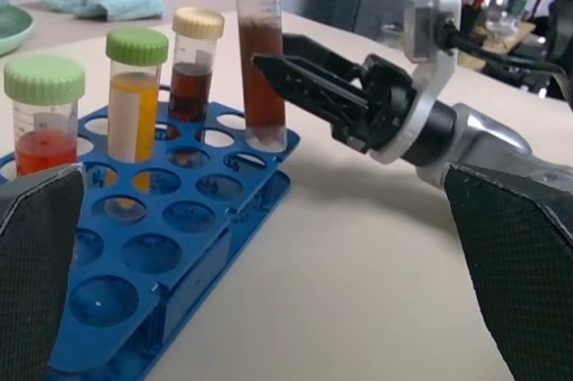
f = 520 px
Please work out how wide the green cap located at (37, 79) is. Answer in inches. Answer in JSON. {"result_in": 1.3}
